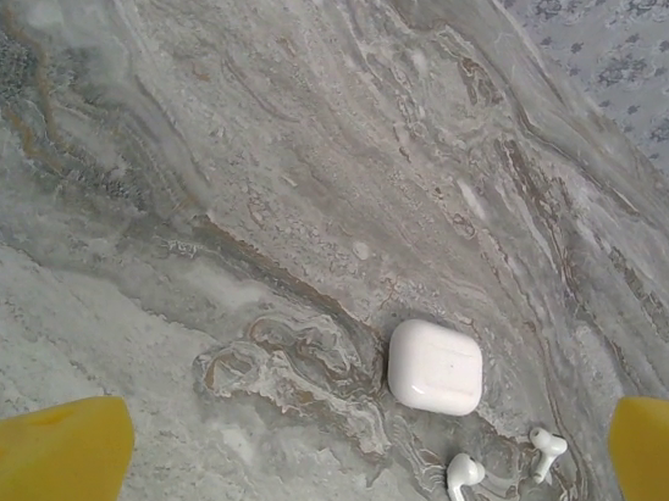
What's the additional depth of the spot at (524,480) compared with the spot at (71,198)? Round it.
Just about 10 cm.

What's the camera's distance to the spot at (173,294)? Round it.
About 20 cm from the camera.

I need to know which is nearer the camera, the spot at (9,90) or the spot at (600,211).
Pretty sure it's the spot at (9,90).

